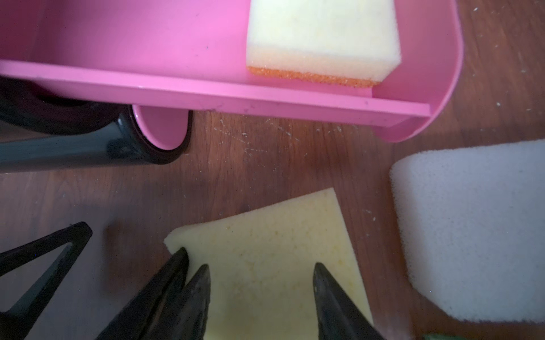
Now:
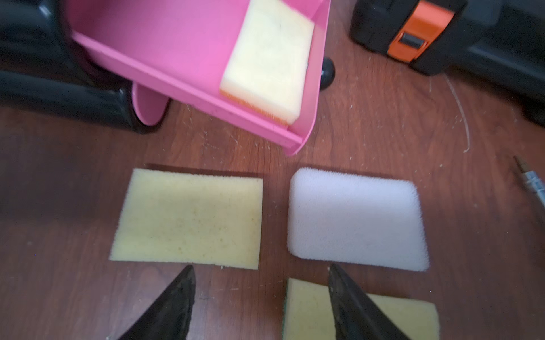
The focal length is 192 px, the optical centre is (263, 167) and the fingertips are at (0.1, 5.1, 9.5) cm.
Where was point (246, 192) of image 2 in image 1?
[314, 218]
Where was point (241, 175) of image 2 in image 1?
[300, 191]
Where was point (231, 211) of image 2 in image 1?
[300, 255]
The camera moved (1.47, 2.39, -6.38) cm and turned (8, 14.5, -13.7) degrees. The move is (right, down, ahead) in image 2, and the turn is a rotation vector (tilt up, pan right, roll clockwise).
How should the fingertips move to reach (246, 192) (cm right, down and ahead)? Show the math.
Match in image 1: (314, 218)
Lens distortion: small
Corrected for the turn = (314, 218) rotated by (-8, -14.5, 13.7) degrees = (249, 251)
Disparity in y = 251 - 192 = 59 px
Pixels from centre = 251 - 167 = 84 px
Depth = (focal length · move down - pixels from centre · move ahead) / disparity = (192 · 2.39 - 84 · (-6.38)) / 59 = (458.88 - (-535.92)) / 59 = 994.8 / 59 = 16.9 cm
Right of the camera = (x - centre x) · depth / focal length = (246 - 263) · 16.9 / 192 = -1.5 cm
Down from the camera = (y - centre y) · depth / focal length = (192 - 167) · 16.9 / 192 = 2.2 cm
Offset = (right, down, depth) - fingertips = (-1.5, 2.2, 16.9) - (0.1, 5.1, 9.5) = (-1.6, -2.9, 7.4) cm
Is that point where the fingertips would close? no
